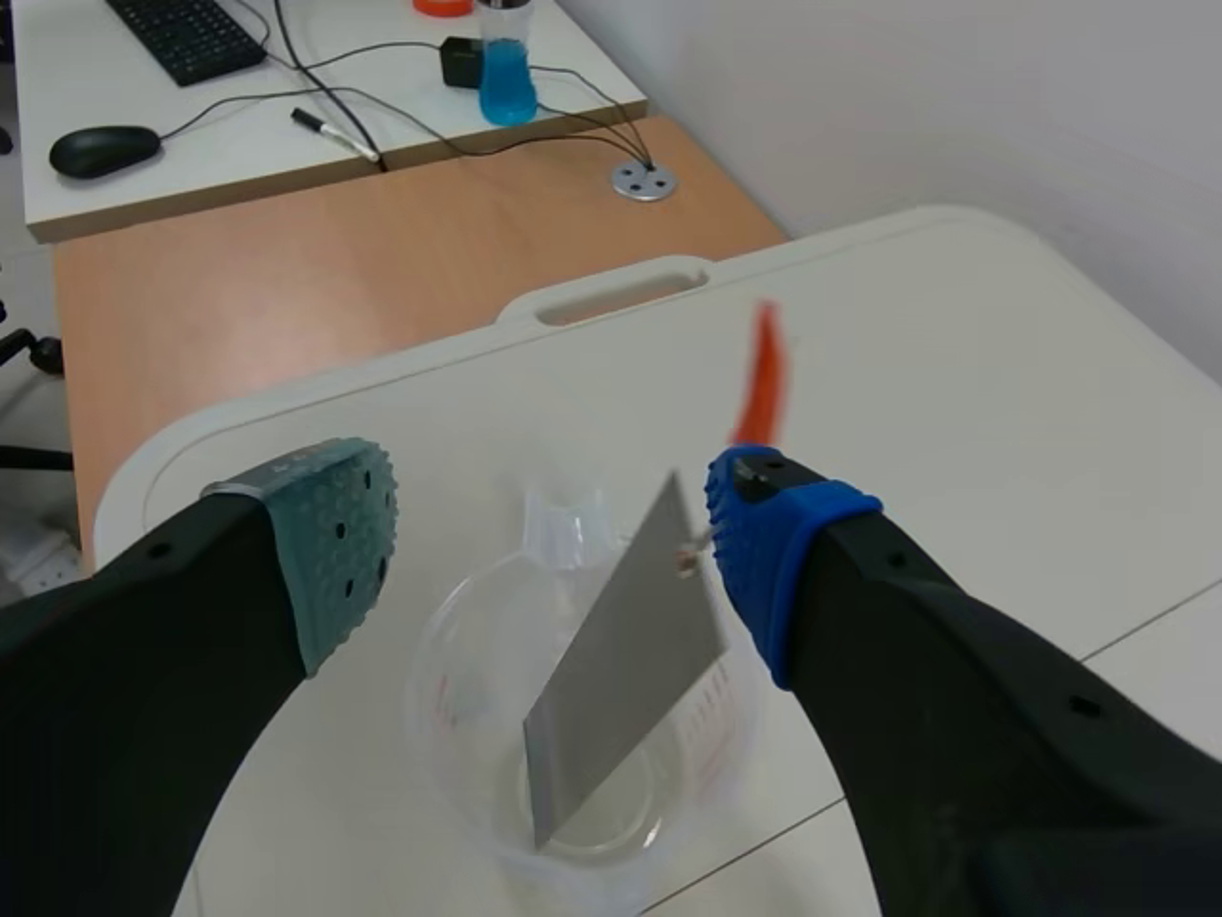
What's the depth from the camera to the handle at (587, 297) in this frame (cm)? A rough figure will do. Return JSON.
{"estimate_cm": 43}
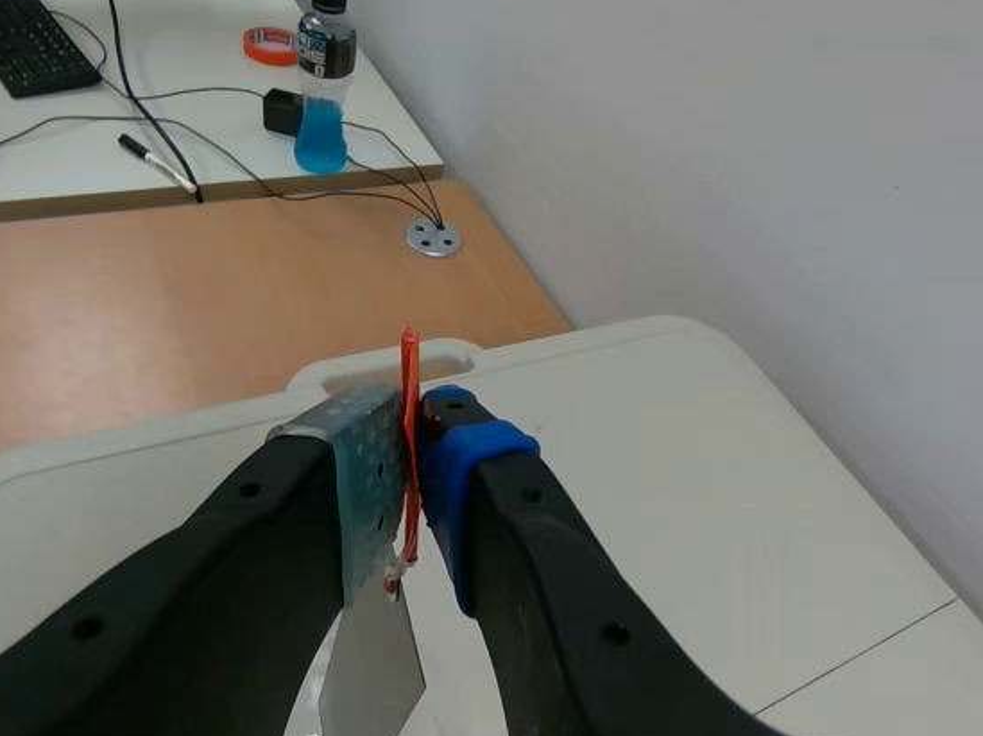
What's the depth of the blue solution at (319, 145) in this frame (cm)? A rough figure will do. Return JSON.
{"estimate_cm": 92}
